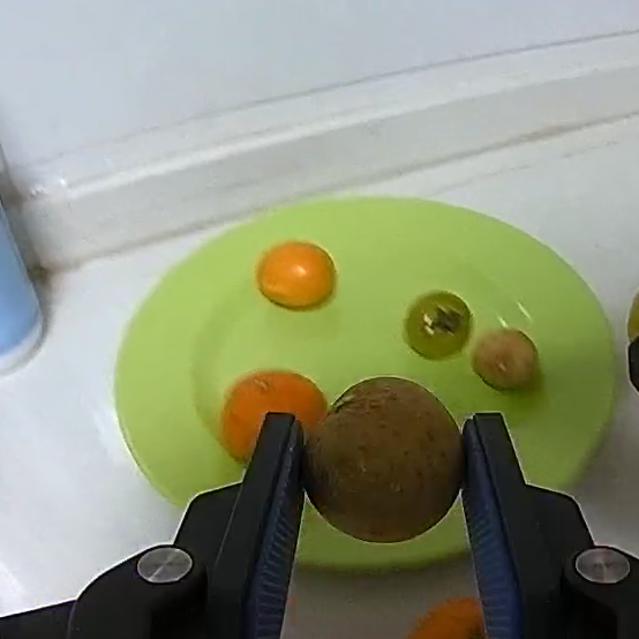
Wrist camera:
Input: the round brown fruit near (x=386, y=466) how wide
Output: about 2.7 cm
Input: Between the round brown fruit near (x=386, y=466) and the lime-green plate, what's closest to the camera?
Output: the round brown fruit
